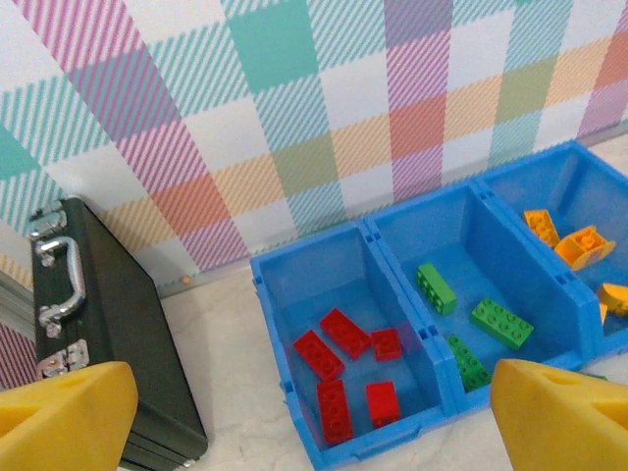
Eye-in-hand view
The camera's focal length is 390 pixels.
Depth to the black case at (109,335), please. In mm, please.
336
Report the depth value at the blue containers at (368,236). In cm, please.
47.5
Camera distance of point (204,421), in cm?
47.8
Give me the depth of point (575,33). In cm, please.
53.7
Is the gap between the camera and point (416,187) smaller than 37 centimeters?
no
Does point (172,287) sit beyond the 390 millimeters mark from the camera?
yes
